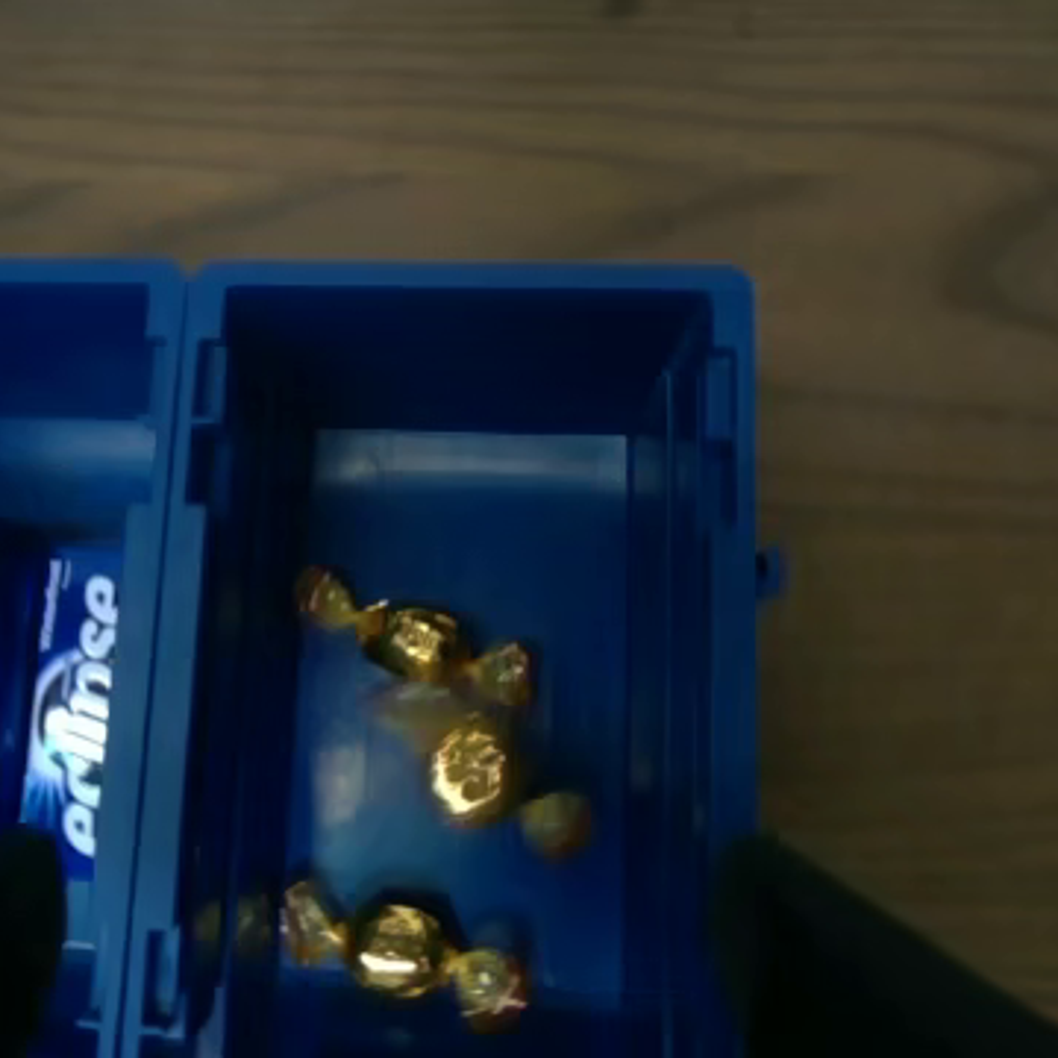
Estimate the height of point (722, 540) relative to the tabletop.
~85 millimeters.
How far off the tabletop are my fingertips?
~140 millimeters.
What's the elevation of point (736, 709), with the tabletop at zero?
~86 millimeters.
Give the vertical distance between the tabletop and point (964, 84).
~0 millimeters.
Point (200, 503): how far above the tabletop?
~79 millimeters.
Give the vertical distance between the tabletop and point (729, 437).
~86 millimeters.
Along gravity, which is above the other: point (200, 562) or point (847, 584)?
Point (200, 562).
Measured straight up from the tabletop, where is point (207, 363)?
~81 millimeters.
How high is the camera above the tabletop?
~243 millimeters.
